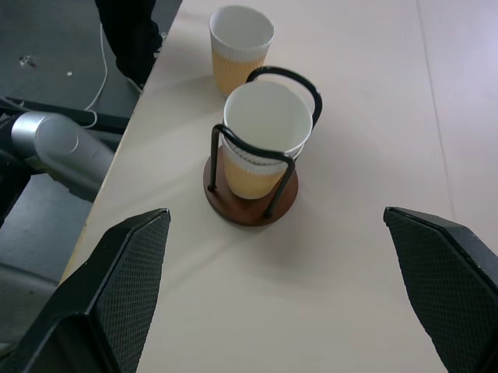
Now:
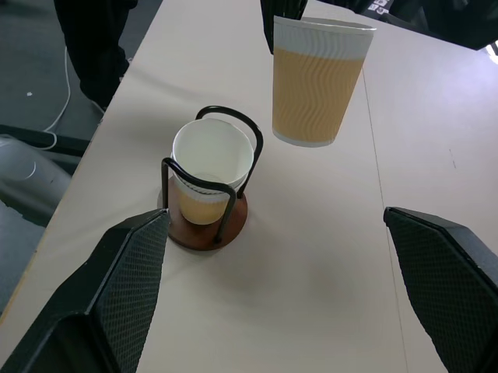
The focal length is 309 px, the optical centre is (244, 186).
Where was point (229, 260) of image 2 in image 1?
[279, 237]
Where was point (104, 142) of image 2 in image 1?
[146, 113]
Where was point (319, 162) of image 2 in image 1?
[375, 132]
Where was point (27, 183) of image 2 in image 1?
[71, 158]
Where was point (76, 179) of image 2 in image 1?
[119, 151]
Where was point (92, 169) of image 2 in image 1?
[134, 141]
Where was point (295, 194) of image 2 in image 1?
[349, 167]
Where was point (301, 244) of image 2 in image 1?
[357, 221]
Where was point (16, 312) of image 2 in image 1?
hidden
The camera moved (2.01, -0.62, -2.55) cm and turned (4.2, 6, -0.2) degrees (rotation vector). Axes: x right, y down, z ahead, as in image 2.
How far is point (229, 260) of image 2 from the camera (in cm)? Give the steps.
Same point in image 1: (279, 237)
Lens distortion: small
With the camera's turn undone = (279, 237) rotated by (-4.2, -6, 0.2) degrees = (247, 260)
Disparity in x = 247 − 229 = 18 px
Pixels from centre = 247 − 244 = 3 px
Depth = (focal length × move right − pixels from centre × move ahead) ÷ disparity = (309 × 2.01 − 3 × (-2.55)) ÷ 18 = (621.09 − (-7.65)) ÷ 18 = 628.74 ÷ 18 = 34.9 cm
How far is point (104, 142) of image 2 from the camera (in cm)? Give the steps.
Same point in image 1: (146, 113)
Lens distortion: small
With the camera's turn undone = (146, 113) rotated by (-4.2, -6, 0.2) degrees = (111, 134)
Disparity in y = 134 − 142 = -8 px, too small to triangulate
Depth by eye ≈ 38.5 cm
